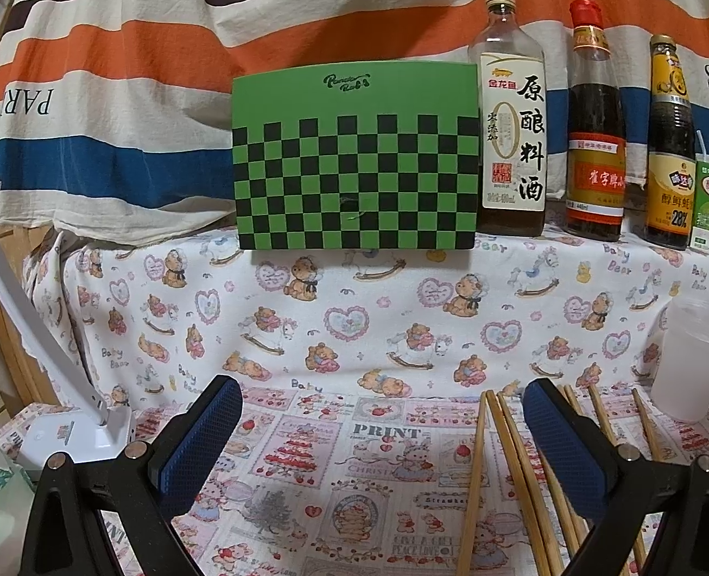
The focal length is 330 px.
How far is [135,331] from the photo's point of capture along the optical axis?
1.042ft

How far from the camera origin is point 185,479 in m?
0.067

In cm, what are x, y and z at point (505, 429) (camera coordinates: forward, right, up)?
(23.4, 12.0, -11.6)

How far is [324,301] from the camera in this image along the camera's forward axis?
26.9cm

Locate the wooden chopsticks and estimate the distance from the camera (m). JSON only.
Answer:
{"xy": [523, 495], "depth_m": 0.167}

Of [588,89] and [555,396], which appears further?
[588,89]

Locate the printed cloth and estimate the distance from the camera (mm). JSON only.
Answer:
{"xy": [328, 463], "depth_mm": 218}

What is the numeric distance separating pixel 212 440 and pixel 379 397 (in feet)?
0.747

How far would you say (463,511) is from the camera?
167 millimetres

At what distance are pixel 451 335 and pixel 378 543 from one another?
6.86 inches

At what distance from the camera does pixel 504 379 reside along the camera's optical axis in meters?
0.276

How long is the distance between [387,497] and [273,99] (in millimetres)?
277

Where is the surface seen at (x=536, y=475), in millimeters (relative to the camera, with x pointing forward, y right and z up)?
(182, 125, -134)

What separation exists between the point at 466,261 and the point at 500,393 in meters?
0.134

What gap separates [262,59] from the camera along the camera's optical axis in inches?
10.03

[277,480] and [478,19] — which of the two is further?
[478,19]

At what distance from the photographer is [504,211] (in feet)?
0.849

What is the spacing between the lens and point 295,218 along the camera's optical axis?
0.229 meters

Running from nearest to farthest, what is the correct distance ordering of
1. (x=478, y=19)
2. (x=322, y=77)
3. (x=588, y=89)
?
(x=322, y=77) < (x=588, y=89) < (x=478, y=19)

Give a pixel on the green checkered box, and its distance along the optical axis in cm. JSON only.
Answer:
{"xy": [358, 158], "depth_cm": 20.8}
